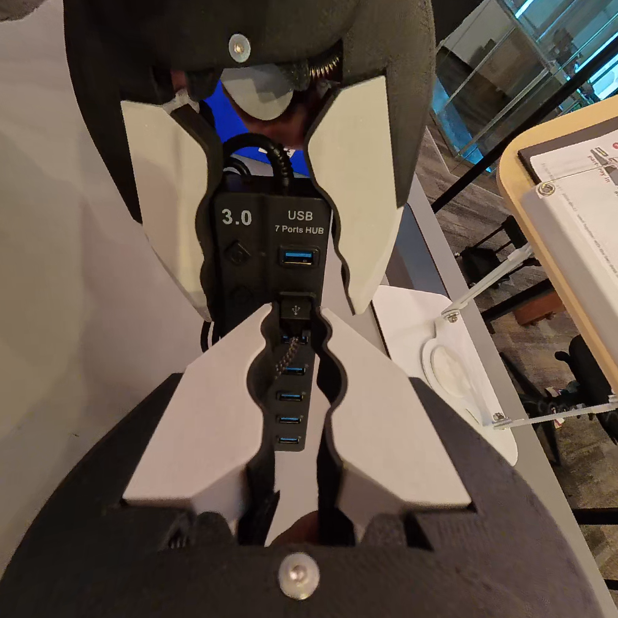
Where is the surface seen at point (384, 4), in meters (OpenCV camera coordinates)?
(0.019, -0.078, 0.098)

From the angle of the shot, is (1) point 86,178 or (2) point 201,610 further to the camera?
(1) point 86,178

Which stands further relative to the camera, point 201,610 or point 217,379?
point 217,379

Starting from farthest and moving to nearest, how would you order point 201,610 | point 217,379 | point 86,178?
point 86,178 → point 217,379 → point 201,610

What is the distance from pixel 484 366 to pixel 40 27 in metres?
0.599

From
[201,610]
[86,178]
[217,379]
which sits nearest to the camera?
[201,610]

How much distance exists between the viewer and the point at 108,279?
24.4 cm

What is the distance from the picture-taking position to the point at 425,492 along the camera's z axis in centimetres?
6.3

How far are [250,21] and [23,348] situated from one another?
20.7cm

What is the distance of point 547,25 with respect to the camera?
4923 mm

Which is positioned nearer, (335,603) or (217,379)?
(335,603)

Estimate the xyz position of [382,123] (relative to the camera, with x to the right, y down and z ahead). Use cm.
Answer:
(2.2, -5.6, 11.3)

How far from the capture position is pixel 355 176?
0.123 m

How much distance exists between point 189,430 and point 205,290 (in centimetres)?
8.5

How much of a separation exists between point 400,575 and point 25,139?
0.357 metres

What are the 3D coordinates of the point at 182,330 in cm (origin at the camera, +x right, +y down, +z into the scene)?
(-9.6, 1.9, 25.3)

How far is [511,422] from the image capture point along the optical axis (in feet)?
1.195

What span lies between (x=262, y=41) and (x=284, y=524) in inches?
9.90

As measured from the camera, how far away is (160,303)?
0.838 feet

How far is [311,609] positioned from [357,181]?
0.118 metres

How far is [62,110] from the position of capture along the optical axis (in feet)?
0.974

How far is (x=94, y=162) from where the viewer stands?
0.288 meters

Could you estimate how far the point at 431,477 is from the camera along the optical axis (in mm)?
66
